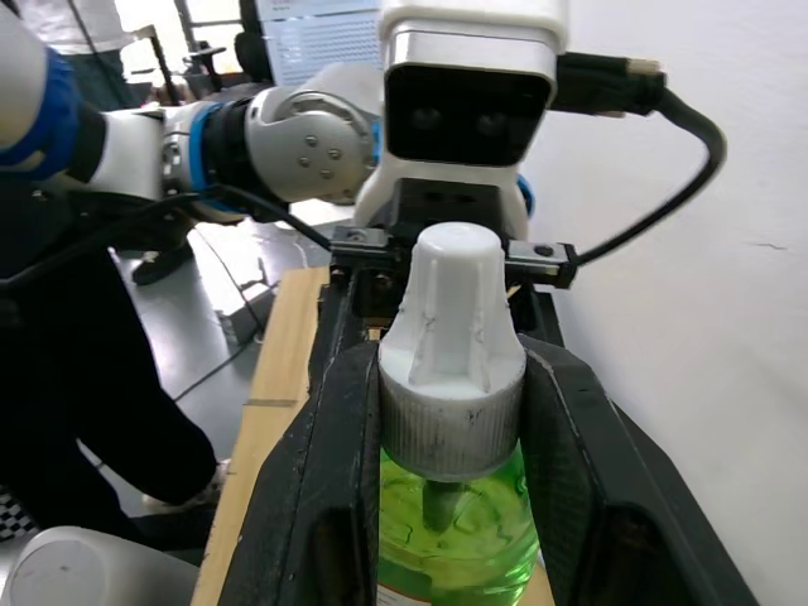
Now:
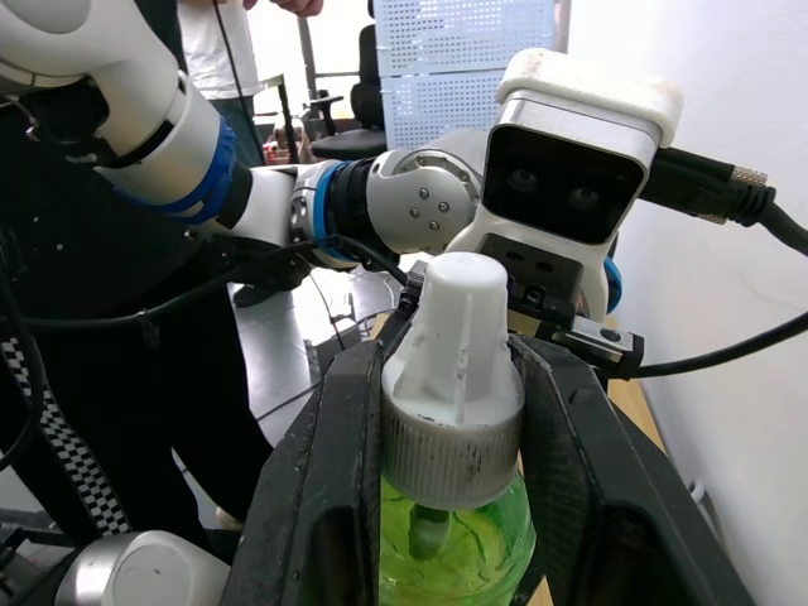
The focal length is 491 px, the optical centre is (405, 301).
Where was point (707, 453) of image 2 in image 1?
[607, 364]
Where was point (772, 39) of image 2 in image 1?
out of view
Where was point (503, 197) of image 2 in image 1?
moved
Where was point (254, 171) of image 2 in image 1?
[109, 115]
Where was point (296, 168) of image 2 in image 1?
[163, 111]
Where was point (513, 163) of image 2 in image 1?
moved
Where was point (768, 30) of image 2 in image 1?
out of view
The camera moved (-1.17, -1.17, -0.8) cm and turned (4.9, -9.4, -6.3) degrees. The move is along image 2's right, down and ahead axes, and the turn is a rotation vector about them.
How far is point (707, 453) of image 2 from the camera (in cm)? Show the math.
Same point in image 1: (607, 364)
Lens distortion: small
With the camera's turn undone = (607, 364) rotated by (-4.9, 9.4, 6.3) degrees = (702, 444)
Disparity in y = 444 − 453 = -9 px, too small to triangulate
Depth by eye ≈ 40.2 cm
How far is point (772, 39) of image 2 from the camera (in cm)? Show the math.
Same point in image 1: out of view, so can't triangulate
Depth by eye ≈ 34.7 cm
